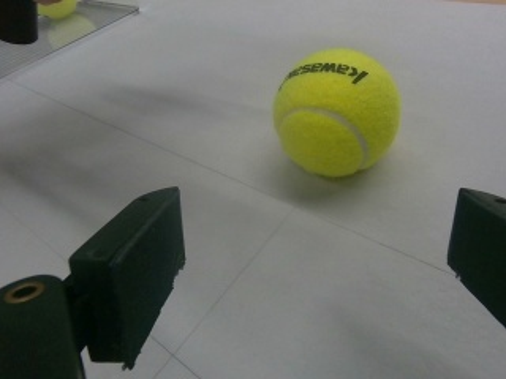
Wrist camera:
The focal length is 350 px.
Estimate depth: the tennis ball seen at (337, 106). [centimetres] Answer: about 15.4 centimetres
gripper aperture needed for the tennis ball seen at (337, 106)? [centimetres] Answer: about 6.1 centimetres
